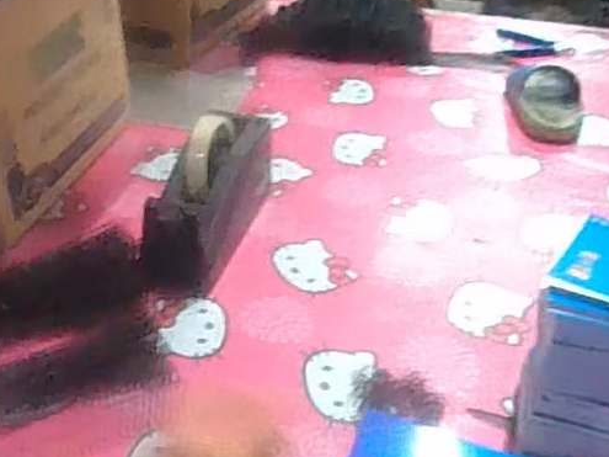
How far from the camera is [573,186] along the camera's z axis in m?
0.886

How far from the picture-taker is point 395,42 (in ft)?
3.927

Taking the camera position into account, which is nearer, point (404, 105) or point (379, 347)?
point (379, 347)

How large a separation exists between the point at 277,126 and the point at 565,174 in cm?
36.1

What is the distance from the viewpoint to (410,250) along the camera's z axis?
0.779 metres

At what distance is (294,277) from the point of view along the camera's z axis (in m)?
0.731

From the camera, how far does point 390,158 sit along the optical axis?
92.8 cm

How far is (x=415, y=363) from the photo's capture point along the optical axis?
2.114ft

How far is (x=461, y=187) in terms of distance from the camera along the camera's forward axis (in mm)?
876

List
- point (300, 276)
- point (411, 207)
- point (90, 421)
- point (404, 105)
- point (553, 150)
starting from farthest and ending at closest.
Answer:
point (404, 105)
point (553, 150)
point (411, 207)
point (300, 276)
point (90, 421)

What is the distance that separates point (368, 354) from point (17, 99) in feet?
1.407

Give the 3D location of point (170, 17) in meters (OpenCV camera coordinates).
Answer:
(-0.205, -0.319, 1.094)

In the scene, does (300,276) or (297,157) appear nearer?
(300,276)

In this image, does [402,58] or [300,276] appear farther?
[402,58]

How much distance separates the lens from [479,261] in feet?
2.505

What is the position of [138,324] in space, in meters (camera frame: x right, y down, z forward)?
(-0.154, 0.089, 0.654)

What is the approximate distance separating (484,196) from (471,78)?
11.69 inches

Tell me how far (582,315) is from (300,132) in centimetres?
54.7

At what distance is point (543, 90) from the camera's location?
1.028 m

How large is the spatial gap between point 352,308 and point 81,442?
280mm

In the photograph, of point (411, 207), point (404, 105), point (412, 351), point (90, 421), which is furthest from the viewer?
point (404, 105)

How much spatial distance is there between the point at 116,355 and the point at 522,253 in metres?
0.422

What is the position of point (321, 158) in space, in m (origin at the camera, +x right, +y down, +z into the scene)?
(0.019, -0.087, 0.922)
